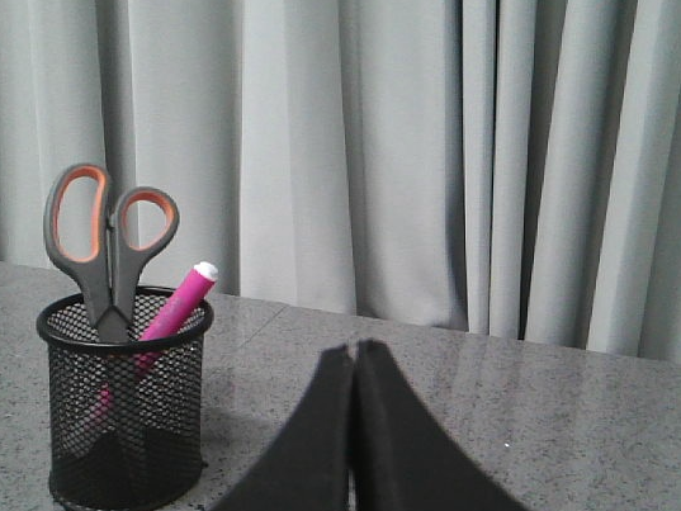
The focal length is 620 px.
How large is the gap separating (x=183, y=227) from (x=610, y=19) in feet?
1.552

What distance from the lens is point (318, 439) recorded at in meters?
0.081

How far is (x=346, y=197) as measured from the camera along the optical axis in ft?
2.083

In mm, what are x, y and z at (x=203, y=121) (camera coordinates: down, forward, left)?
(-142, 656, 145)

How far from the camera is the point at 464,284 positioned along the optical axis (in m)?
0.655

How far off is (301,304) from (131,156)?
26.0 cm

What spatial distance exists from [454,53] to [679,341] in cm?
35.2

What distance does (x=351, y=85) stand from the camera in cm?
62.6

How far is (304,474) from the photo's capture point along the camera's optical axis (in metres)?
0.074

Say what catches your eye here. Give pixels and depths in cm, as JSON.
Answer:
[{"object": "bin", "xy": [123, 413], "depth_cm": 32.3}, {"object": "scissors", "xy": [104, 236], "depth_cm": 36.6}, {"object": "pen", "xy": [180, 301], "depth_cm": 36.1}]

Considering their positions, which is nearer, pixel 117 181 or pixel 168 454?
pixel 168 454

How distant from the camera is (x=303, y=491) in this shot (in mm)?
70

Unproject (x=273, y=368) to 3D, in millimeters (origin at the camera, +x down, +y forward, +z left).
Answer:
(91, 511, 54)

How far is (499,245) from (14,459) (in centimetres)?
43.1

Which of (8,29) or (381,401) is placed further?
(8,29)

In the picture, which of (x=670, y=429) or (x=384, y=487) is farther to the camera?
(x=670, y=429)

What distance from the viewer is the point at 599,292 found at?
0.592 metres

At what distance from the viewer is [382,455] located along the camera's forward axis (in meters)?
0.077
